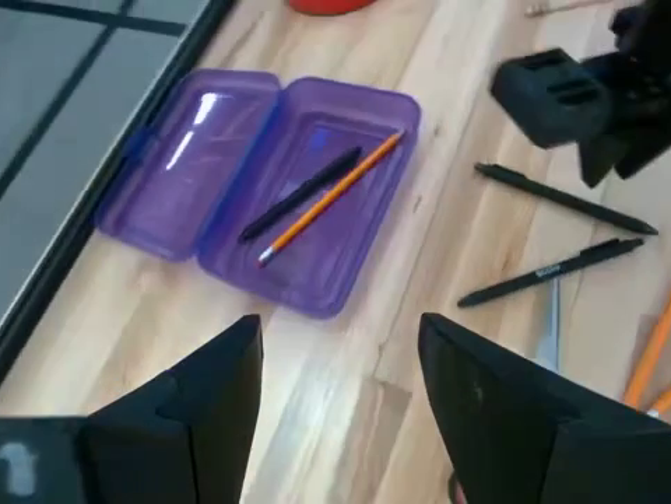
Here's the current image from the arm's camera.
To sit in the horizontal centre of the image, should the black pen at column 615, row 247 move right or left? Left
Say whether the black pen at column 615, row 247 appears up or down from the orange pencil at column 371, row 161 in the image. Down
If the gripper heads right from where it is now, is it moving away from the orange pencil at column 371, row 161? No
